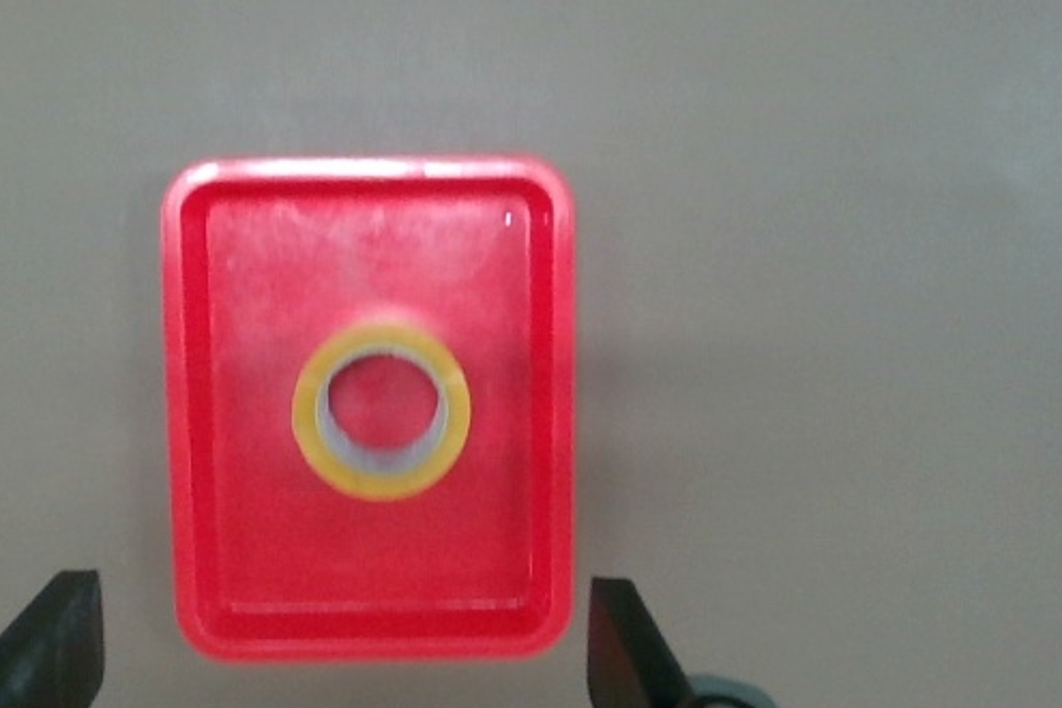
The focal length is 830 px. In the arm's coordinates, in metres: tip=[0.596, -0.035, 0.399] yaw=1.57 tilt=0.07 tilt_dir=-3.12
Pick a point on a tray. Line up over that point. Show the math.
Tray: pixel (232, 528)
Spot straight below the gripper: (388, 355)
Error right in the picture ≈ -0.111 m
Error up in the picture ≈ -0.119 m
Picture right, in the arm's axes = (cos(yaw), sin(yaw)) = (cos(1.57), sin(1.57)) = (0.001, 1.000)
Picture up, in the arm's axes = (-sin(yaw), cos(yaw)) = (-1.000, 0.001)
Move = error right × picture right + error up × picture up = -0.111 × (0.001, 1.000) + (-0.119) × (-1.000, 0.001) = (0.119, -0.111) m
Target = tip + move = (0.596, -0.035) + (0.119, -0.111) = (0.715, -0.146) m
Length of the move = √(0.119² + (-0.111)²) = 0.163 m
Lined up before the move (within 0.02 m)? 0.163 ≥ 0.02, so no
